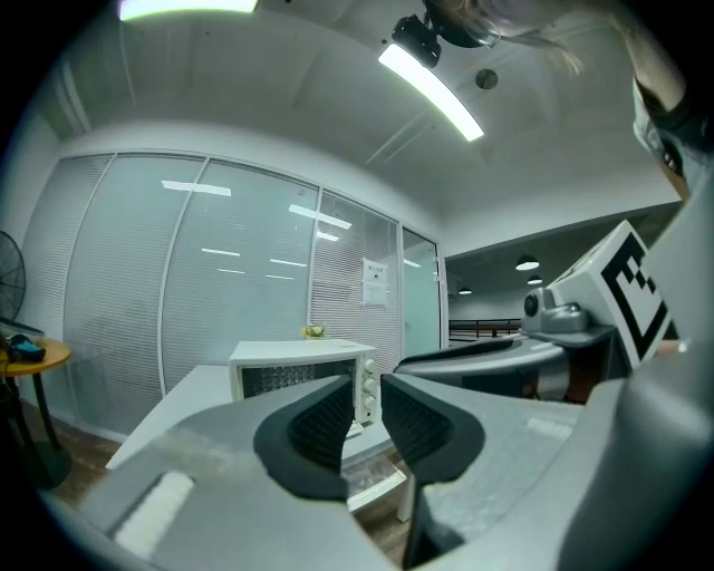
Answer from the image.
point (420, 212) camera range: 2.31 meters
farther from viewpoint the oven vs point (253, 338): point (253, 338)
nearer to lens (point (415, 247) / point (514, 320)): point (415, 247)
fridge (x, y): not in frame
